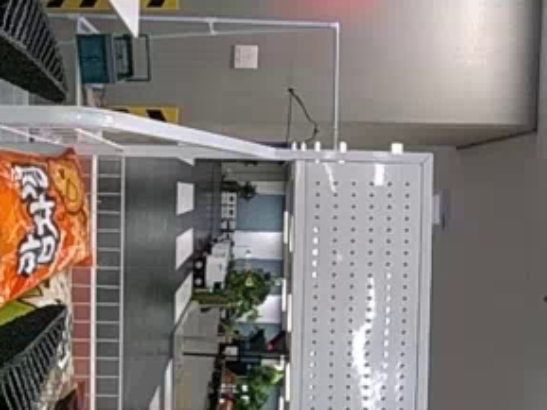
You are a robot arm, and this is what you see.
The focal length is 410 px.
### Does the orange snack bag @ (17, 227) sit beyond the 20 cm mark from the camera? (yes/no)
Yes

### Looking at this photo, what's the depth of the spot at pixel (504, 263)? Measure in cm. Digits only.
246.5

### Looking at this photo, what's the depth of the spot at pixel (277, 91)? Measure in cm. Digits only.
217.7

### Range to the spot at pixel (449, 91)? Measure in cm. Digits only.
221.5

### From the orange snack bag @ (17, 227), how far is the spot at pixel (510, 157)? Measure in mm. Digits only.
2623

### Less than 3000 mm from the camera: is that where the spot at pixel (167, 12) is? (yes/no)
Yes

